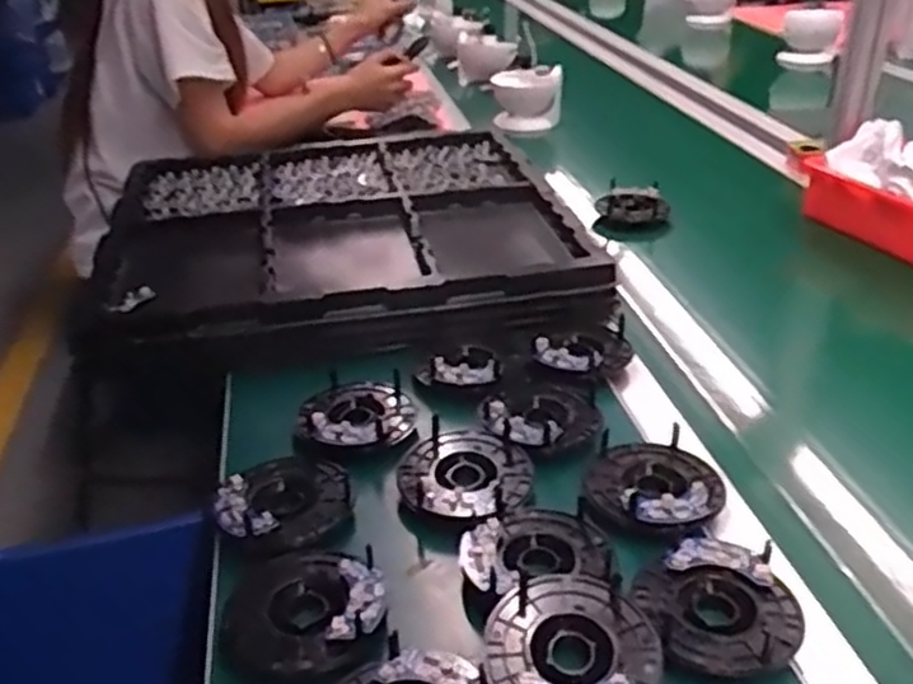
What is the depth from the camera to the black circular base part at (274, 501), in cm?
64.4
